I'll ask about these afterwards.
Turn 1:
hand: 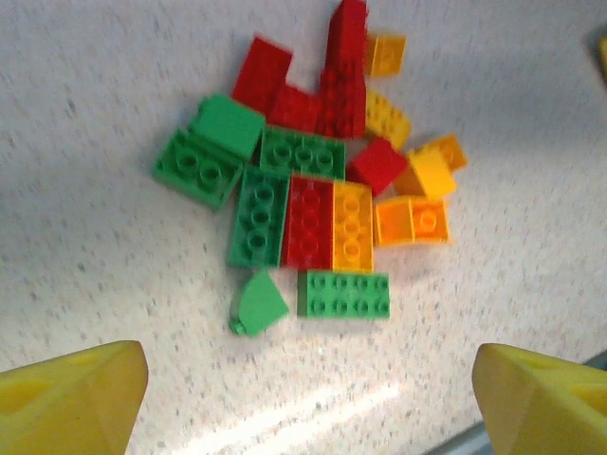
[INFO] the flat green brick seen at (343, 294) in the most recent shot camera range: 25.3 cm
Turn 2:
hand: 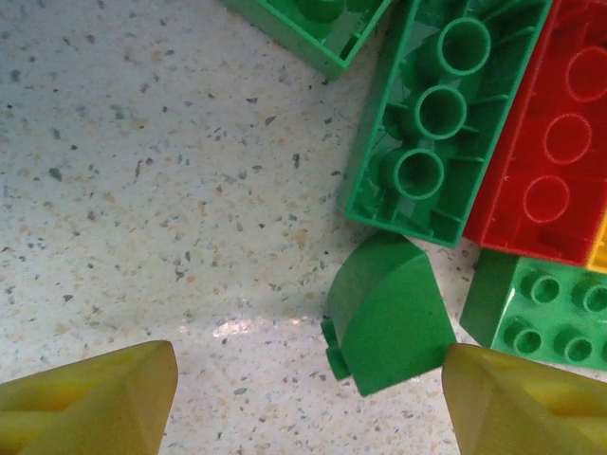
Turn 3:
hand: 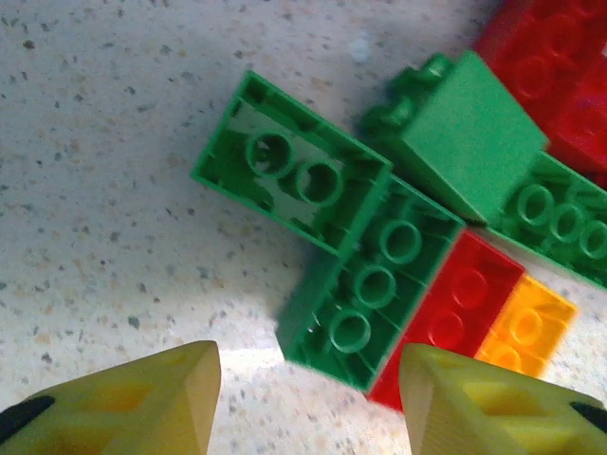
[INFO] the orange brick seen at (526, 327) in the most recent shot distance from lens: 13.4 cm
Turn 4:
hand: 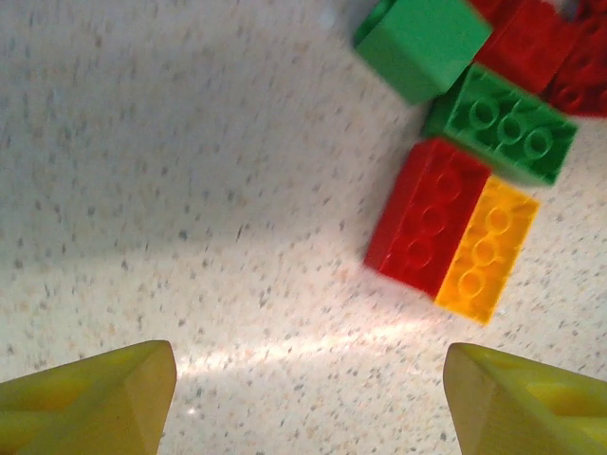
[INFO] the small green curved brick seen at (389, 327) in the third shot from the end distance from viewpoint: 9.2 cm
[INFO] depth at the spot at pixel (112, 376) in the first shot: 7.9 cm
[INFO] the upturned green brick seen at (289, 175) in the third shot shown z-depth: 10.7 cm
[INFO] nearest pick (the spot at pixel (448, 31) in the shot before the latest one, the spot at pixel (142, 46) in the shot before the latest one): the spot at pixel (142, 46) in the shot before the latest one
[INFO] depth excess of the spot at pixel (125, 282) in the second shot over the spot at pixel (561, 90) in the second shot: 2.6 cm
